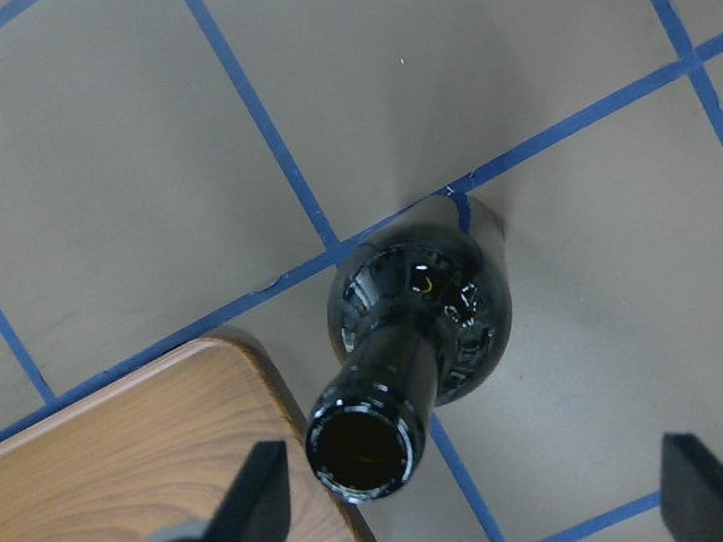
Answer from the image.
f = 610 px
Would you need to slide right to line up with the bottle @ (420, 294)? Answer yes or no.
No

Distance the end effector must still advance to draw even with the bottle @ (420, 294), in meters?
0.057m

camera view, up or down, to get the fingers pointed at the bottle @ (420, 294)
Up

